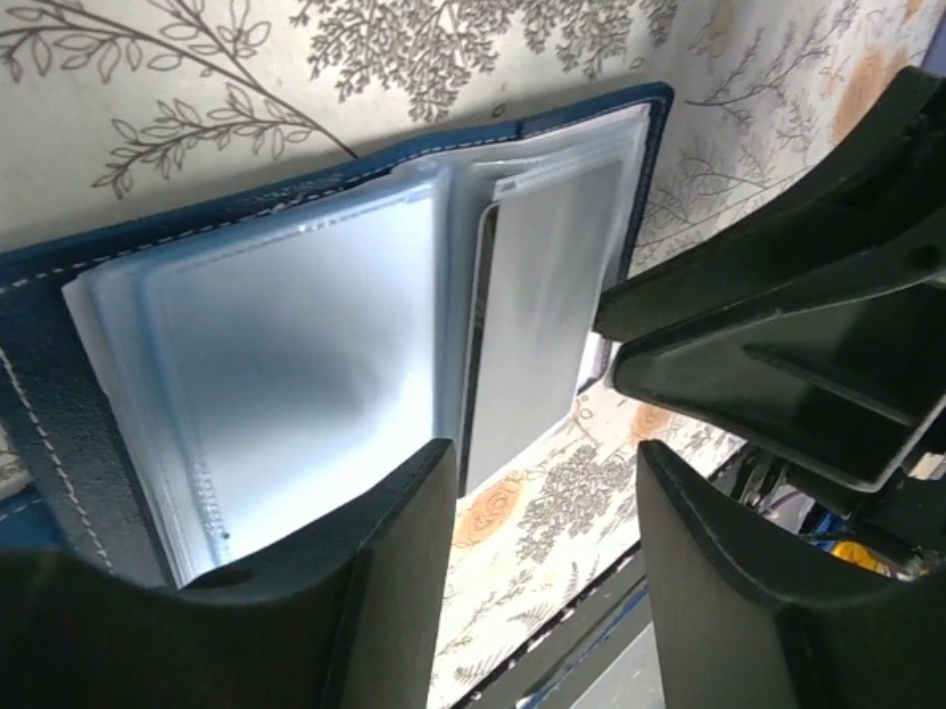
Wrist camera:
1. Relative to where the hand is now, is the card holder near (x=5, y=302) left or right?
Left.
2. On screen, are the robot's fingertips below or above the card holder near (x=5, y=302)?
Below.
